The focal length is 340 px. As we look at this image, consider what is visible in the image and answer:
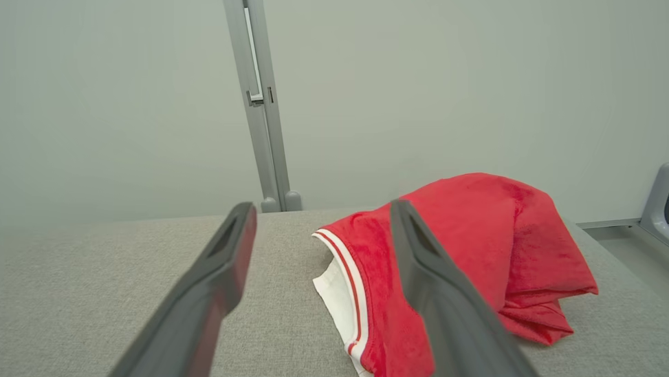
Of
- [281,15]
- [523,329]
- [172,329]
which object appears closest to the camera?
[172,329]

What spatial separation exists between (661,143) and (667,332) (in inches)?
30.07

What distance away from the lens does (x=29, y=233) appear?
19.80 inches

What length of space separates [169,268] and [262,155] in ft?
1.37

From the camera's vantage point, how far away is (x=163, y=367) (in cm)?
6.0

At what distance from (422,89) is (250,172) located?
42.0 cm

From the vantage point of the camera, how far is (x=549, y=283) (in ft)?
0.91

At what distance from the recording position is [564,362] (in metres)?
0.25

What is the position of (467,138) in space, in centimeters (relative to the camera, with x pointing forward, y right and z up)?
(77.2, 29.7, 11.2)

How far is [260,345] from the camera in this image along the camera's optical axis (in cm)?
28.1

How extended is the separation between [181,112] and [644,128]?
1039mm

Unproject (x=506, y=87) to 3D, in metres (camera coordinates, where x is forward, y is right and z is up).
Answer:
(0.728, 0.362, 0.215)

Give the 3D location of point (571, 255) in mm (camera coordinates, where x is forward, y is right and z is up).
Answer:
(280, 190, -54)

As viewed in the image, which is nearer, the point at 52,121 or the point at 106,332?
the point at 106,332

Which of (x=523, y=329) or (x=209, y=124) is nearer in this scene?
(x=523, y=329)

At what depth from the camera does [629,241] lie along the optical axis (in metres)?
0.95

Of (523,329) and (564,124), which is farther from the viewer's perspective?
(564,124)

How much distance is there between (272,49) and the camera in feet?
2.21

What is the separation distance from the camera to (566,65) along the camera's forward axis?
716 mm

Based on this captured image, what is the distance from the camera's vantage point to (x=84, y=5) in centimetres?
60.4

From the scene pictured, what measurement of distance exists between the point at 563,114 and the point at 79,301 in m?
0.93

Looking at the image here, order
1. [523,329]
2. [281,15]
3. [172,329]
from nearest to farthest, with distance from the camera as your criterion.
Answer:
[172,329], [523,329], [281,15]

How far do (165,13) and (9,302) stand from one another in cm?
55.1
